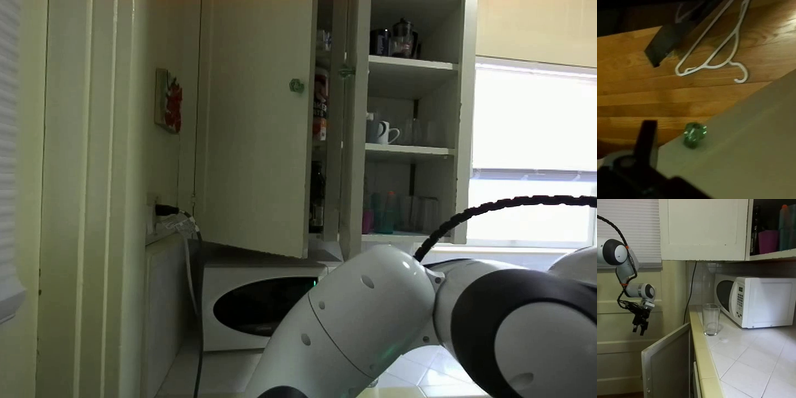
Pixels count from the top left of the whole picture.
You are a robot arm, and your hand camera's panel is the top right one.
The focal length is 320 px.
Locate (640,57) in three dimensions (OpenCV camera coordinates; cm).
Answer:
(-23.6, -17.8, 133.1)

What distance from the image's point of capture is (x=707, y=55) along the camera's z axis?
111.6 cm

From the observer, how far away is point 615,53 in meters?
1.425

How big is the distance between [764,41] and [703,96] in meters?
0.322

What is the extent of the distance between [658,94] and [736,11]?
50.0cm

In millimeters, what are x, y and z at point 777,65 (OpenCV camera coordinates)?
(244, -104, 974)

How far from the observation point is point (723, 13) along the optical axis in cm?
102.8

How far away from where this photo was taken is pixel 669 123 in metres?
1.336

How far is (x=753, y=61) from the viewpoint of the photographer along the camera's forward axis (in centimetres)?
101.8

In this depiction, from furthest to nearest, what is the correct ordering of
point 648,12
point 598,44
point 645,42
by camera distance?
point 598,44 → point 645,42 → point 648,12

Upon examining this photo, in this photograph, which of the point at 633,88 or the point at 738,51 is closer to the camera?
the point at 738,51

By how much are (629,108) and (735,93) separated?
1.932 feet

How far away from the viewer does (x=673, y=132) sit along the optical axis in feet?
4.383

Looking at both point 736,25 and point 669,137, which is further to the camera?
point 669,137

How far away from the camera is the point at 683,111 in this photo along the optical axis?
126.7 centimetres

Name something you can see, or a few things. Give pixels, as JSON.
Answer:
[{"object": "white hanger", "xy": [720, 38]}]

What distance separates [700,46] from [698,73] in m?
0.103

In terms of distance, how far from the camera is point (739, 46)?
1.035 metres
